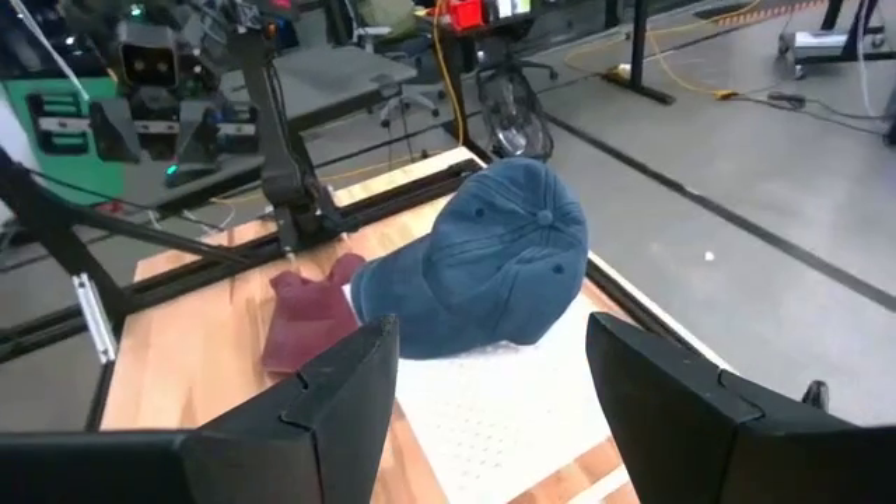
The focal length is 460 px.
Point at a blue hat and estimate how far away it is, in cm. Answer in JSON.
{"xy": [478, 286], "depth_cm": 44.0}
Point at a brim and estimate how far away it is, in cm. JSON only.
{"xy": [389, 289], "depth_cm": 47.7}
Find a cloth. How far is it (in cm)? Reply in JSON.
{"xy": [312, 321], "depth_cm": 66.1}
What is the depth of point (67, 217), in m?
0.701
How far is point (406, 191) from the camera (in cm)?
98.8
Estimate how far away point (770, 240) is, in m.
1.922
